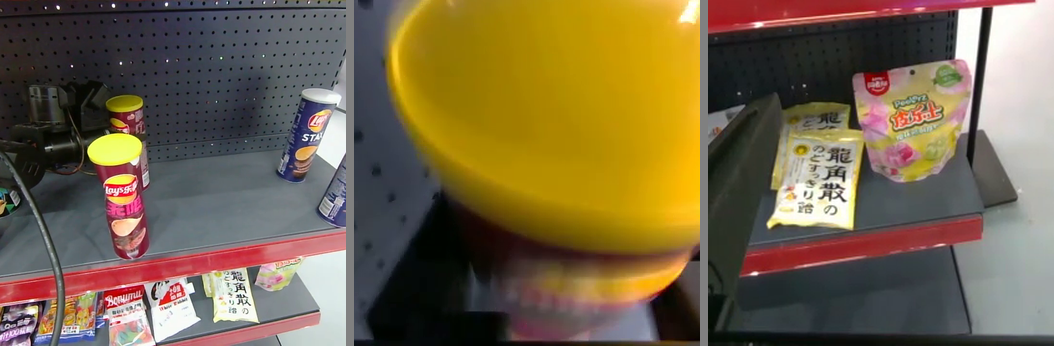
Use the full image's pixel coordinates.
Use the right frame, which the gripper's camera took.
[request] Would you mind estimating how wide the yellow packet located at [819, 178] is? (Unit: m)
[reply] roughly 0.120 m
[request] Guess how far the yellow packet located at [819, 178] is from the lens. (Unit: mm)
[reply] roughly 672 mm
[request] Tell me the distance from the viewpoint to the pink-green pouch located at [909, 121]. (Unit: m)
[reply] roughly 0.622 m
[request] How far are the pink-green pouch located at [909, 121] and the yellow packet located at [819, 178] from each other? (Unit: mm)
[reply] roughly 180 mm
